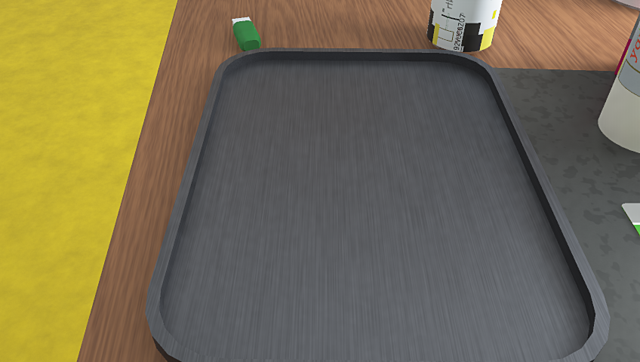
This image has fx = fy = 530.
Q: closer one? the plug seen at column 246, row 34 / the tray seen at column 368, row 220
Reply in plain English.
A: Of the plug seen at column 246, row 34 and the tray seen at column 368, row 220, the lower depth value goes to the tray.
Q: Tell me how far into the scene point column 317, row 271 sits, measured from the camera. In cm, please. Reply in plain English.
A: The range from the camera to point column 317, row 271 is 29.1 cm.
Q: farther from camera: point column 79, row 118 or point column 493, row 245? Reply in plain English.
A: Out of point column 79, row 118 and point column 493, row 245, the one further from the camera is point column 79, row 118.
